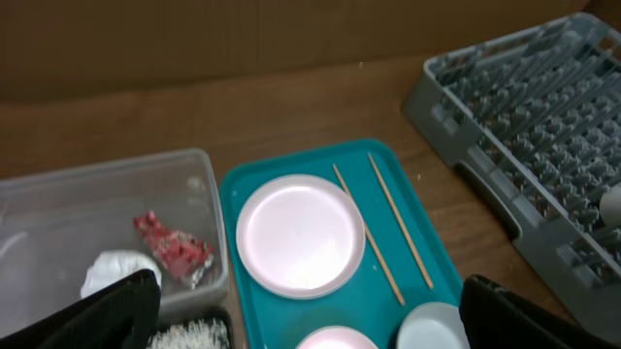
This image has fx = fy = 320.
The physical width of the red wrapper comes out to 46 millimetres.
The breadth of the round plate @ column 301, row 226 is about 185 millimetres.
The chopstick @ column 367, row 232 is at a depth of 486 millimetres.
